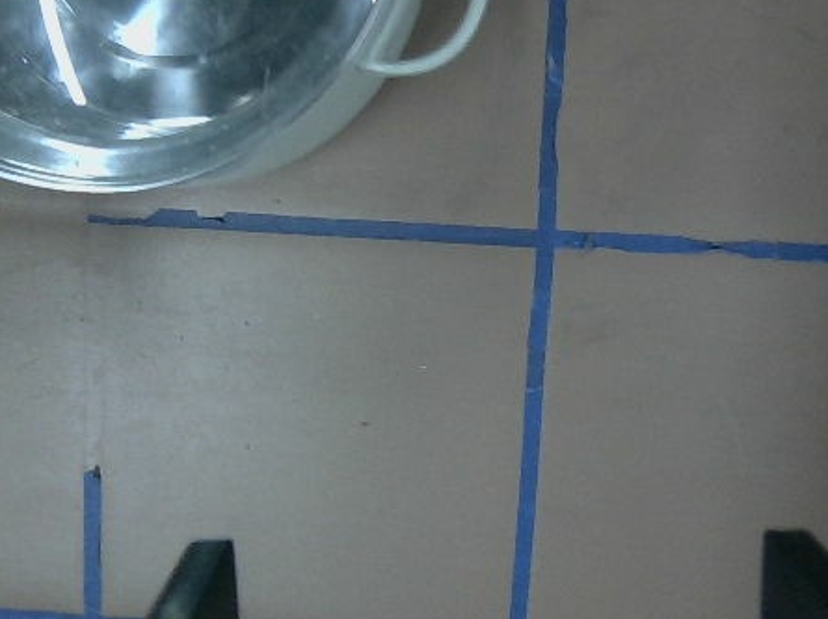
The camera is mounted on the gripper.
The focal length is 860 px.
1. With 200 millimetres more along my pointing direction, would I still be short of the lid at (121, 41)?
yes
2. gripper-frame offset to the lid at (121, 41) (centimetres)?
The fingertips will meet the lid at (121, 41) after a gripper-frame move of 15.8 centimetres to the left, 13.0 centimetres up and 25.9 centimetres forward.
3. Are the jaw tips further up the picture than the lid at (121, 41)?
No.
